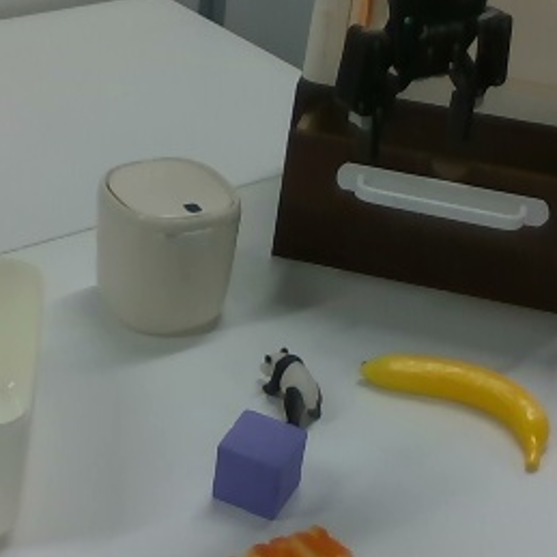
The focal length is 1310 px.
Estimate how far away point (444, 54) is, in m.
1.011
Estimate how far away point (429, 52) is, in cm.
99.2
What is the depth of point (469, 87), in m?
1.042
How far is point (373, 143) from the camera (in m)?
1.022
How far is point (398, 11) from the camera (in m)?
0.979
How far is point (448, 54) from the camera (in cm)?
101.3
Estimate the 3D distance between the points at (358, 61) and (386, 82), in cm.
3.4
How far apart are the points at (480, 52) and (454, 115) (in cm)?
5.4
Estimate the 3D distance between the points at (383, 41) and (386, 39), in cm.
0.2
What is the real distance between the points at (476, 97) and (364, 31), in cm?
13.4
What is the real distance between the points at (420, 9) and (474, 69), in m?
0.087
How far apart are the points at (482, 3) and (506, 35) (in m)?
0.067
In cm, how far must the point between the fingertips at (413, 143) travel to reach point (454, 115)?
4.6
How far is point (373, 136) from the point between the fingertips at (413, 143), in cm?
5.4
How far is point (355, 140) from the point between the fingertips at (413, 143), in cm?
5.8
